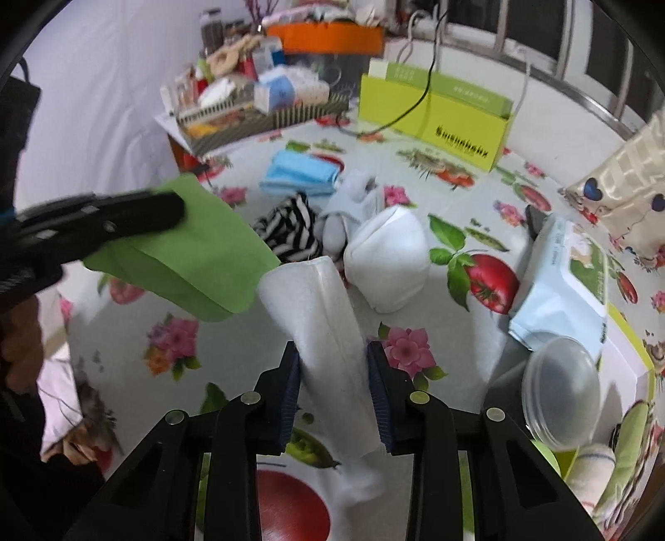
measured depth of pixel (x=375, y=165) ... 31 cm
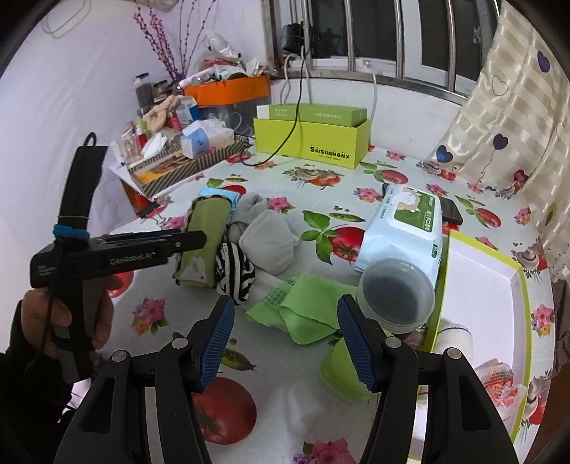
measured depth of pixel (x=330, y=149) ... 45 cm
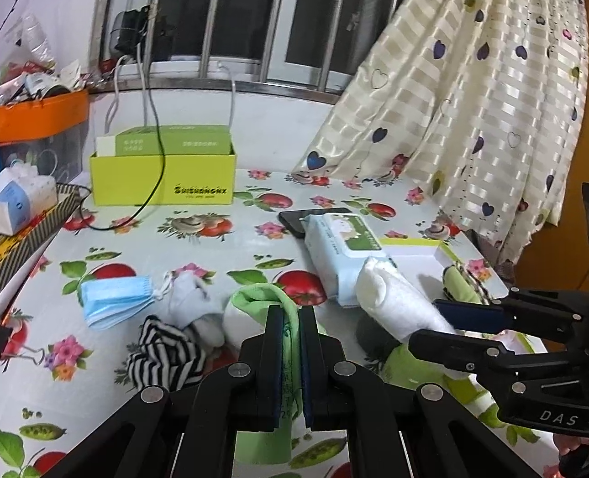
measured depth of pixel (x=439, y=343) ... 13 cm
